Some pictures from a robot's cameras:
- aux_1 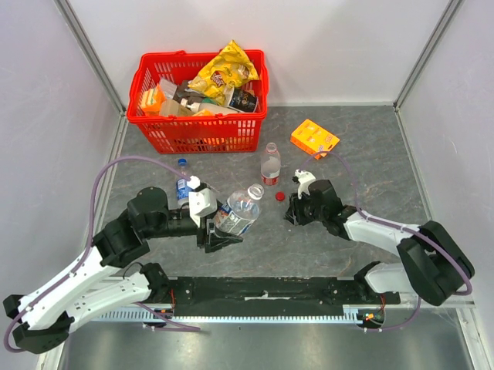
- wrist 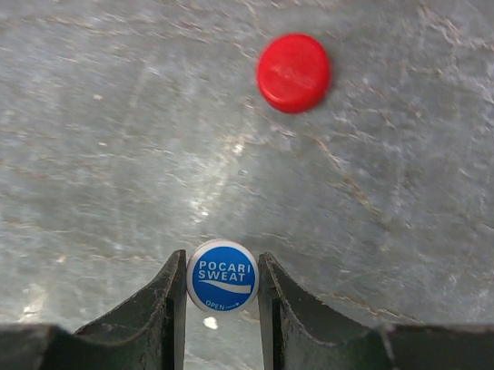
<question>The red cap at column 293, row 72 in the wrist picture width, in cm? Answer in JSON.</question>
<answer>{"estimate_cm": 3.1}</answer>
